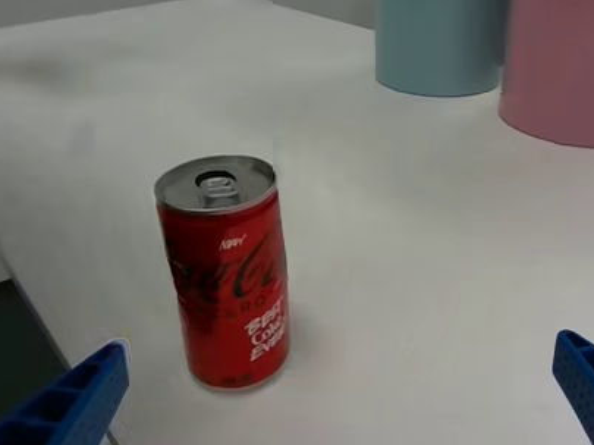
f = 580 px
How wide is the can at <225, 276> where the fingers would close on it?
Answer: 5.0 cm.
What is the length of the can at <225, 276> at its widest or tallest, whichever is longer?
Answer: 10.9 cm.
